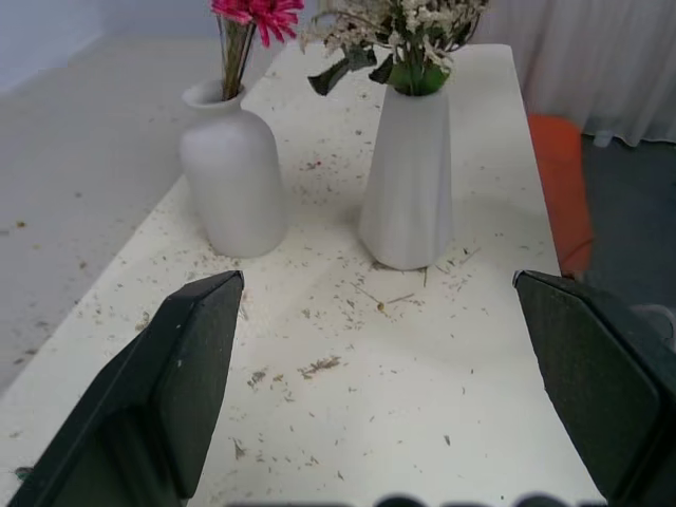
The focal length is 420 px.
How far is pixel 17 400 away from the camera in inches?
11.11

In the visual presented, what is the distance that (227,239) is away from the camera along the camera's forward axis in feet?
1.155

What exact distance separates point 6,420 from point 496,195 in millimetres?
438

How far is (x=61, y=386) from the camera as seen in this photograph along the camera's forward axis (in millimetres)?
289

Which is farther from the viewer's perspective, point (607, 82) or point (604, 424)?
point (607, 82)

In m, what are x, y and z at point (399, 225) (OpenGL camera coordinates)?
(0.046, 0.023, -0.314)

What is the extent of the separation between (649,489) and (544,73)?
1.431 m

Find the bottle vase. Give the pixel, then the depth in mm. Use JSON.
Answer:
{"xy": [233, 174], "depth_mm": 310}

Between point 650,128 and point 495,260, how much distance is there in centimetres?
133.0

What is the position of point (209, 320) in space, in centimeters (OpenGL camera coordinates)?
(-2.5, -1.2, -8.0)

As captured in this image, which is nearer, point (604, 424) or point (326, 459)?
point (604, 424)

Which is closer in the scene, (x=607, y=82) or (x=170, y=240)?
(x=170, y=240)

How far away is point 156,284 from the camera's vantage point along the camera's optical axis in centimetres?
35.3

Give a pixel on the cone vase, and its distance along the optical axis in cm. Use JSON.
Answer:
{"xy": [409, 174], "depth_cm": 28.9}

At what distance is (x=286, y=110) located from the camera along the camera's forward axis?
572 millimetres

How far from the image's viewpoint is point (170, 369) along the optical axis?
64mm

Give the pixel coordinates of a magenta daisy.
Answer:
(258, 12)

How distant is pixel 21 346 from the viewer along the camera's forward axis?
0.314 m

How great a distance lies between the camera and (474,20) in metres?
0.234

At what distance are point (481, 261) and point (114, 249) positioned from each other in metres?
0.332
